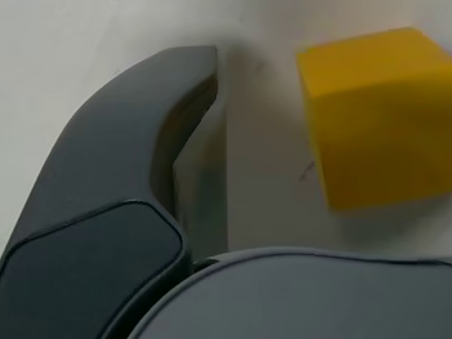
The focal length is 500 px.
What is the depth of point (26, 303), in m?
0.064
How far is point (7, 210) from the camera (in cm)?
20.0
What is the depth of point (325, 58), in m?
0.147
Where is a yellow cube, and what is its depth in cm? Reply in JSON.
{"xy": [384, 119], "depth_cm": 13.1}
